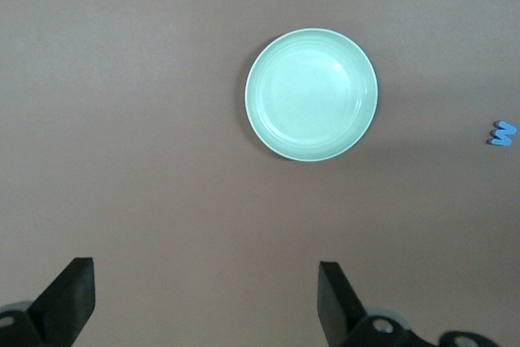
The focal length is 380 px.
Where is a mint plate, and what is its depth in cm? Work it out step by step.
Pixel: (311, 95)
Endpoints: (244, 95), (378, 95)
Size in pixels = 378 - 244 = 134 px
Physical size ~ 20.1 cm
Depth = focal length * physical size / size in pixels = 380 * 20.1 / 134 = 57.0 cm
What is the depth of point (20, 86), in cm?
59.1
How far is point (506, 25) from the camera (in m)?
0.580
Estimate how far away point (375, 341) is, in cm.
9.9
